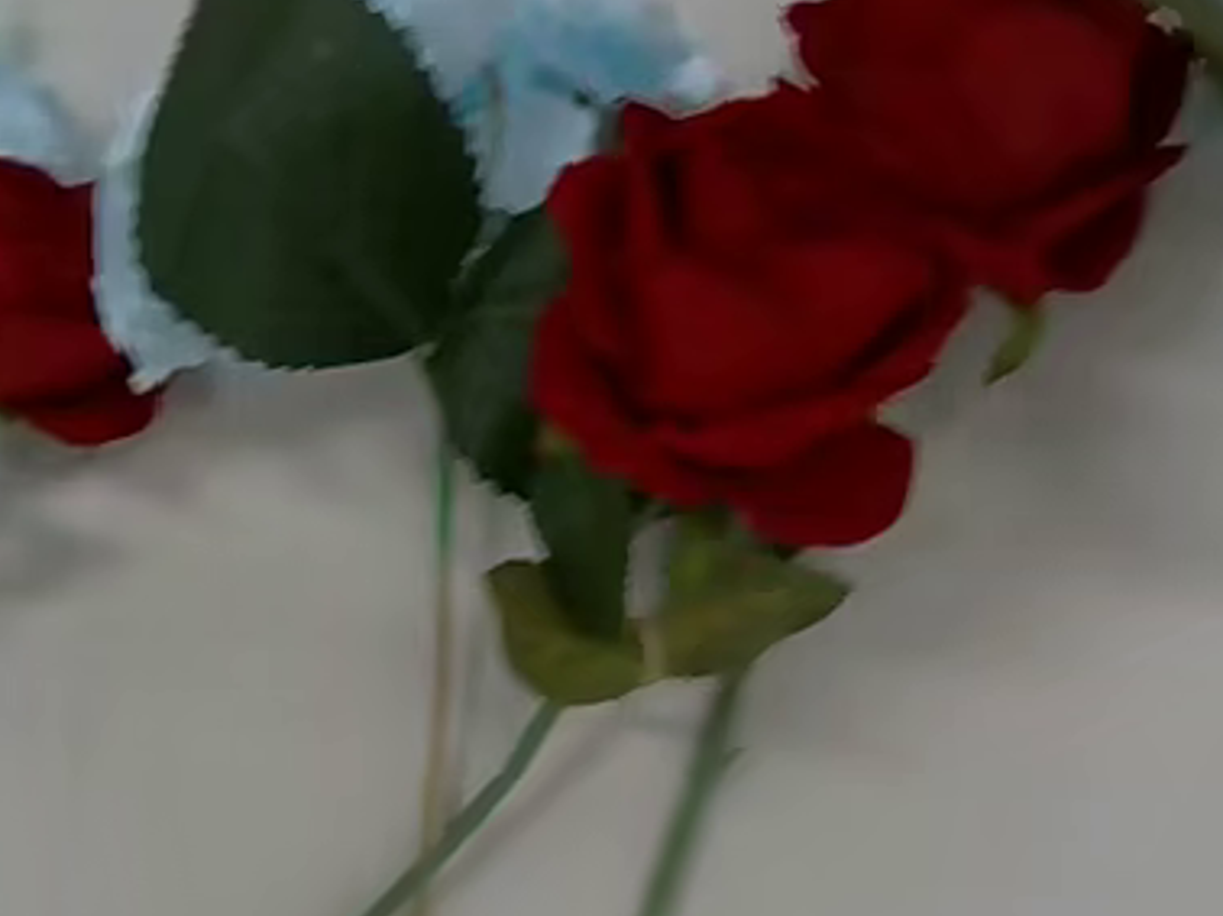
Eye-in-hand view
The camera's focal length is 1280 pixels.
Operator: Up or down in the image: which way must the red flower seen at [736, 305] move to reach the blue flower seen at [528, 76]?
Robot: Up
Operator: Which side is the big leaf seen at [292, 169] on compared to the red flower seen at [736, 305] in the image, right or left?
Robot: Left
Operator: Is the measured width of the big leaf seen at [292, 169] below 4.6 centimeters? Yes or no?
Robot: No
